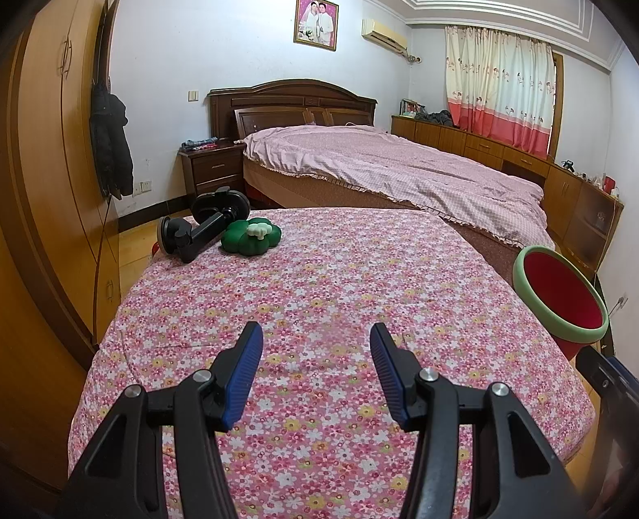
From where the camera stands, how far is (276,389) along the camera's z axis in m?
0.19

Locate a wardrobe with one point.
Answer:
(49,165)

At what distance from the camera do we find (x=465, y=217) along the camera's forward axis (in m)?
0.78

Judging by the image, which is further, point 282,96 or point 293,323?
point 282,96

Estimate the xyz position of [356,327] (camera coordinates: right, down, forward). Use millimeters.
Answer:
(39, 71, 254)

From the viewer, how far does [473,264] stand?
0.35 metres

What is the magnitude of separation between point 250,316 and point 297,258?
0.403 ft

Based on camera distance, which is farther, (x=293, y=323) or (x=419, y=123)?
(x=419, y=123)

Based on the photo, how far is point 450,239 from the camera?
0.43m

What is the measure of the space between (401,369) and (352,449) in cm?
12.3

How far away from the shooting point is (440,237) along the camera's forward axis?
0.43 m

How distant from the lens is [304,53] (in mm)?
1859

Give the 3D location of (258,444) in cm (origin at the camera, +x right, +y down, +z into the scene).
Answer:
(-4.6, 13.9, 14.8)

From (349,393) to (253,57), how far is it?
2.42 m

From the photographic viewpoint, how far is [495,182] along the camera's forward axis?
1211mm

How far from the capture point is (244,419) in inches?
6.49

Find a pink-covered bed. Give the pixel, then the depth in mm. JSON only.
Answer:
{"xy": [388, 173], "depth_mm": 1057}

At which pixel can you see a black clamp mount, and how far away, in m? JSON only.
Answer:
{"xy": [202, 232], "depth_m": 0.349}

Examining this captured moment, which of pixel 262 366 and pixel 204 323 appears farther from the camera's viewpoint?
pixel 204 323

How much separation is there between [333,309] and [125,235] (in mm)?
1977
